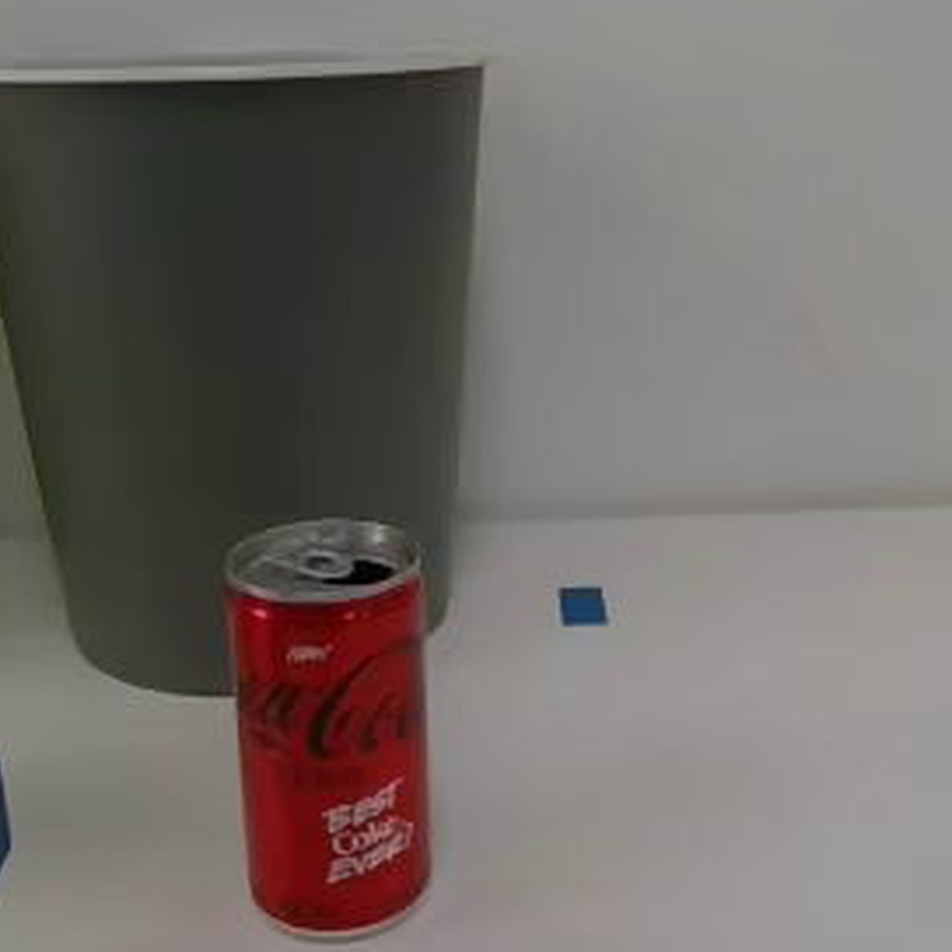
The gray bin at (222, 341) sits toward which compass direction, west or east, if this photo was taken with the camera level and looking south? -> east
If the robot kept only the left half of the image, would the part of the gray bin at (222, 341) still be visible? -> yes
